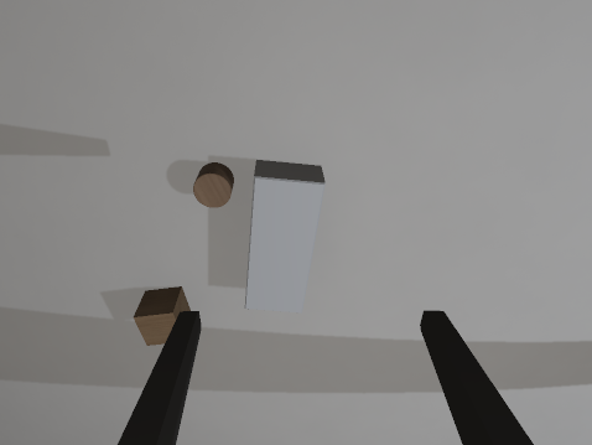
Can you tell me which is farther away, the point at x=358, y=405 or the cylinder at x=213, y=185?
point at x=358, y=405
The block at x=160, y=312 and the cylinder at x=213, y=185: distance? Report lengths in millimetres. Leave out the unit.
123
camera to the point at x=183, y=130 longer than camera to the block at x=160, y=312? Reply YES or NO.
NO
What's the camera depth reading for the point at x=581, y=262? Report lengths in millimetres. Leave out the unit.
342
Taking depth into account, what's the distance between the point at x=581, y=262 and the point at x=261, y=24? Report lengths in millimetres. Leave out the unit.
325
